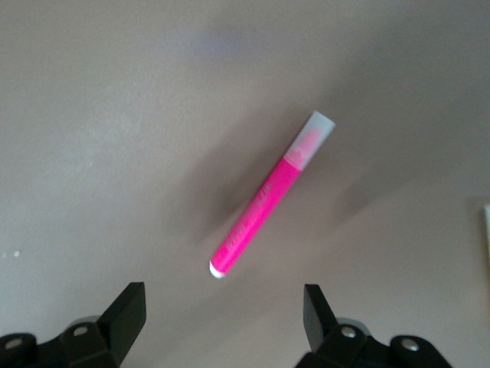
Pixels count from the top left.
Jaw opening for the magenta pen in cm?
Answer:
1.6 cm
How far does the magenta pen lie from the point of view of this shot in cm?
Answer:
18.9 cm
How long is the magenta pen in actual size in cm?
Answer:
13.7 cm
